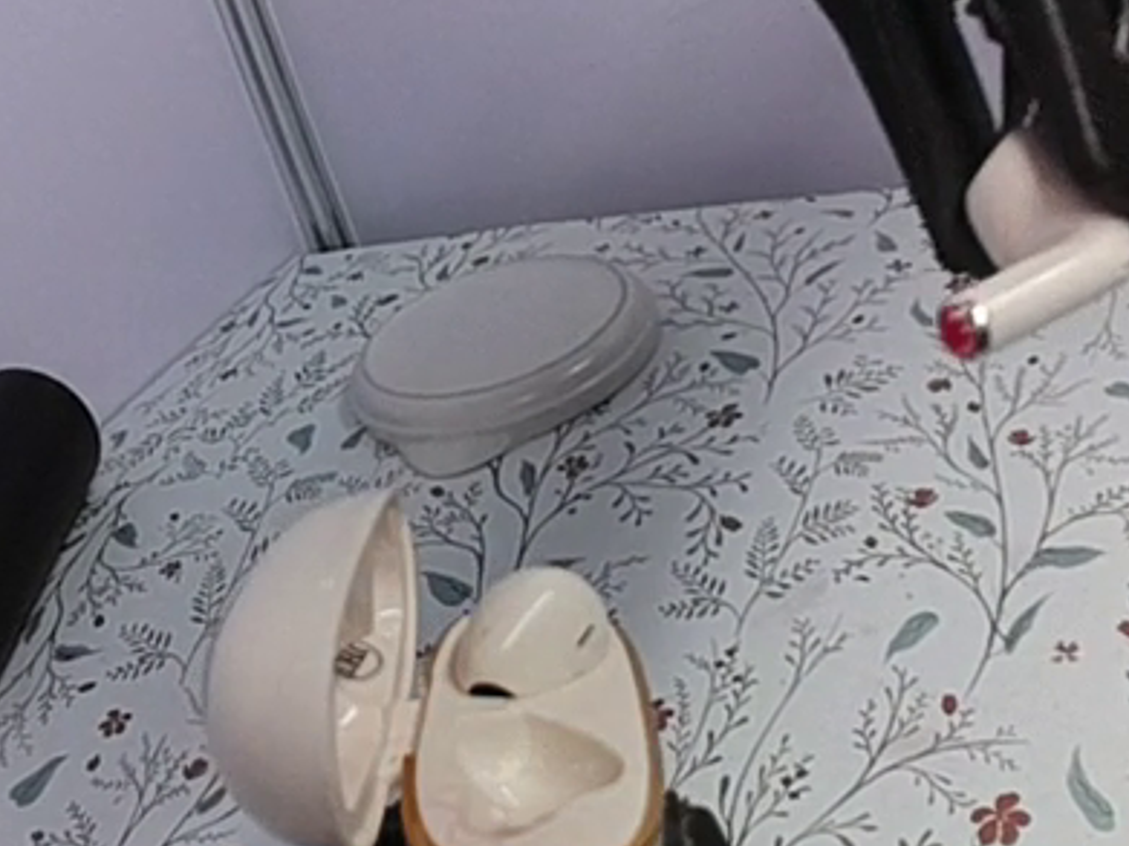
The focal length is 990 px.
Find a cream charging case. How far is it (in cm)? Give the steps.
Position in the image: (506, 350)
Opposite edges: (366, 423), (642, 285)
Span in the image = sqrt((642 - 366)^2 + (423 - 285)^2) = 309 px
True span: about 17.2 cm
Depth = focal length * true span / span in the image = 990 * 17.2 / 309 = 55.1 cm
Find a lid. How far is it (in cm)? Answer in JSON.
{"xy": [307, 746], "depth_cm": 6.9}
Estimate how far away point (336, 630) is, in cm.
7.6
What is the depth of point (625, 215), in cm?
72.5
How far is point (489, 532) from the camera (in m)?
0.438
